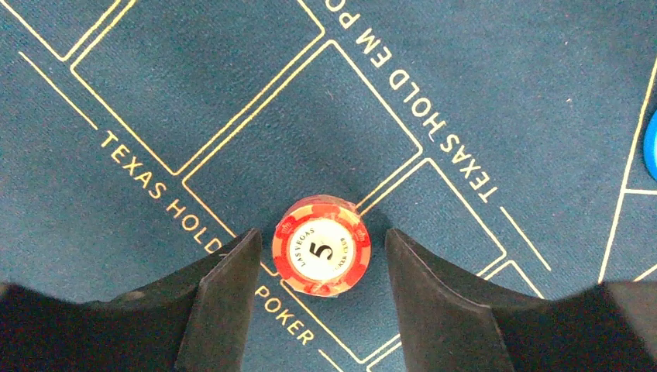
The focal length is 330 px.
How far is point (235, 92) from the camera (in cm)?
13.7
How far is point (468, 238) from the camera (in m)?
0.151
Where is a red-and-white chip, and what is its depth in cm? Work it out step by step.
Position in the image: (320, 244)
Edge pixels: (276, 268), (363, 225)
Apparent size = √((363 - 276)² + (268 - 225)²) = 97 px
Actual size ≈ 3.9 cm
Distance from the camera = focal length · actual size / apparent size = 330 · 3.9 / 97 = 13.3 cm
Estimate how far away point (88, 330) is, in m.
0.046
